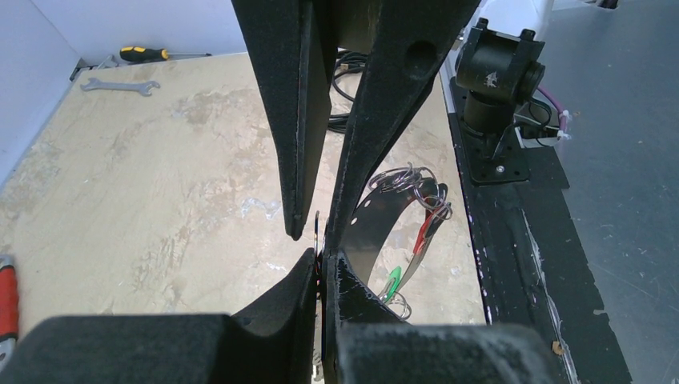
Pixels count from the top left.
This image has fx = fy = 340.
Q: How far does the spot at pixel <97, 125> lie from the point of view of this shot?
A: ~602 mm.
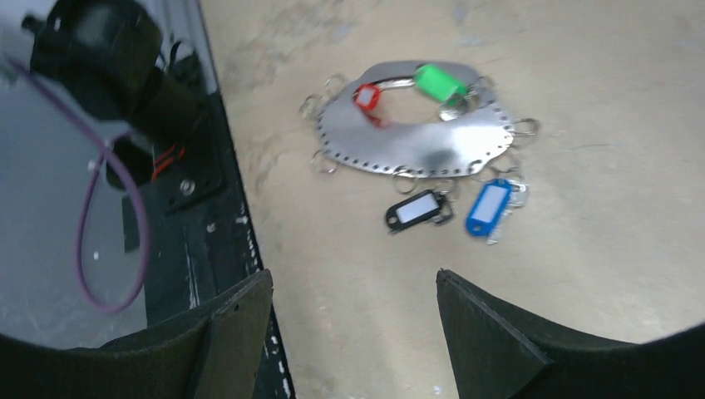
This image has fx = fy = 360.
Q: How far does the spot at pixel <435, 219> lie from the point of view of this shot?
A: ~277 mm.
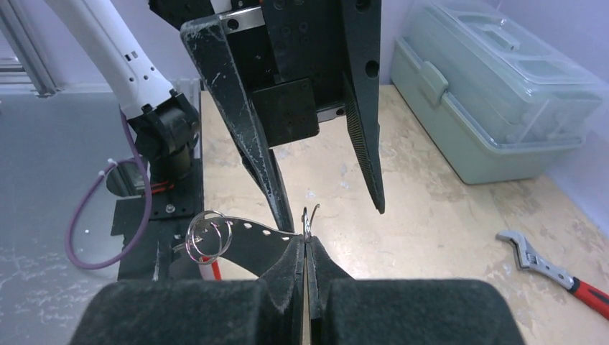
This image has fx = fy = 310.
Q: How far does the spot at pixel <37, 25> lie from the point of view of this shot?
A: ~578 mm.
